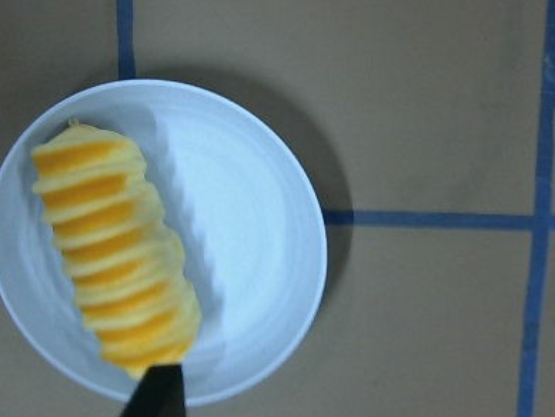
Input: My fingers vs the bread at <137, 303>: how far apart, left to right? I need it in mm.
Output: Around 123 millimetres to the left.
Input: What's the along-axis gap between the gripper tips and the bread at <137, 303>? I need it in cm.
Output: About 20.9 centimetres.
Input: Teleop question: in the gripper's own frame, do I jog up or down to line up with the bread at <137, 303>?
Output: Move the gripper down.
